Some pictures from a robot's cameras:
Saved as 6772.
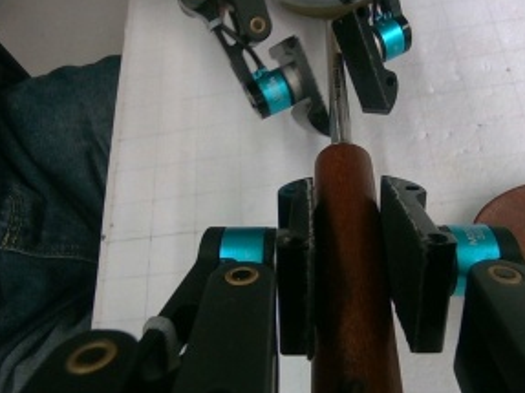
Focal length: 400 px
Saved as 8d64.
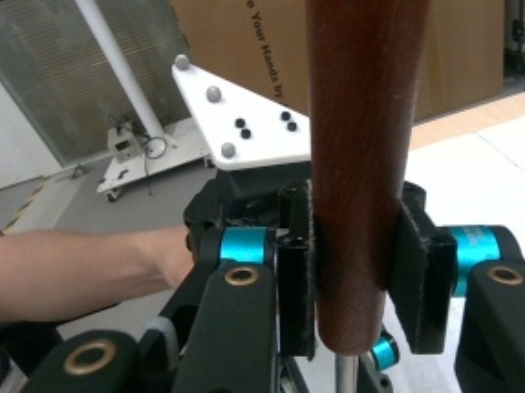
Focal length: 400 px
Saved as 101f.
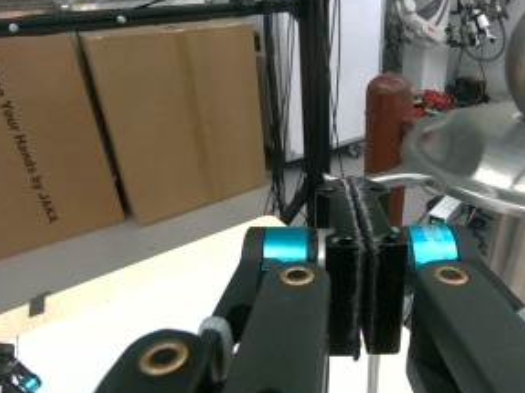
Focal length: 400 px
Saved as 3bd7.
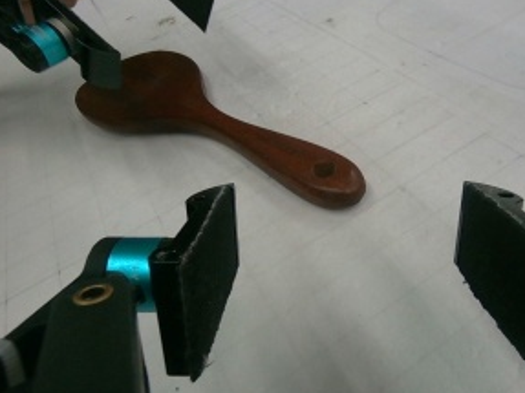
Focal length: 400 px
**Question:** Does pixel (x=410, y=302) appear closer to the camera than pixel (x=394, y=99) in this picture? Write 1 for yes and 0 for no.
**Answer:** 1

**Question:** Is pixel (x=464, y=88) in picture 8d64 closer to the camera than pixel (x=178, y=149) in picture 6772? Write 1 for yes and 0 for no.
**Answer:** 0

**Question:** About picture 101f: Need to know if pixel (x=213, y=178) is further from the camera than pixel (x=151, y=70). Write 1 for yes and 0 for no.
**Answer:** 1

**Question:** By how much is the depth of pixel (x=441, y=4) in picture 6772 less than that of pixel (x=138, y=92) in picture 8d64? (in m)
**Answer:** 2.028 m

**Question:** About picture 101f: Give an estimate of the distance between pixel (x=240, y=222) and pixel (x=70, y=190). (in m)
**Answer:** 0.798 m

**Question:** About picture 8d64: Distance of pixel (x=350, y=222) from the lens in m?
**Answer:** 0.084 m

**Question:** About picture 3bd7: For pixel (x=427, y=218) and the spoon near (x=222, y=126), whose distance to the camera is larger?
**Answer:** the spoon near (x=222, y=126)

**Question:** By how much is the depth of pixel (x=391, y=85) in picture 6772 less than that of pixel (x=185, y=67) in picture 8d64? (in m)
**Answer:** 0.041 m

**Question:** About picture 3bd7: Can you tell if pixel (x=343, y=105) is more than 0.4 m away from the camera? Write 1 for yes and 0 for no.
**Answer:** 0

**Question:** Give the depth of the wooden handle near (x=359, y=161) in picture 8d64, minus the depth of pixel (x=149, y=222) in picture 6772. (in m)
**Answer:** -0.133 m

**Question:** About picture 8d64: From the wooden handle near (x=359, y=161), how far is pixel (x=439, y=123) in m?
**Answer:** 0.601 m

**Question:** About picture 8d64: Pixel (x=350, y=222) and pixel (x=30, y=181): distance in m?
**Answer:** 3.222 m

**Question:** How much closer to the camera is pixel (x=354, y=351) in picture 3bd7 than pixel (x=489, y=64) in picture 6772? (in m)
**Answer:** 0.069 m

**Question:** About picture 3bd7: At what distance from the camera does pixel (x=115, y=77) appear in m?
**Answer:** 0.181 m

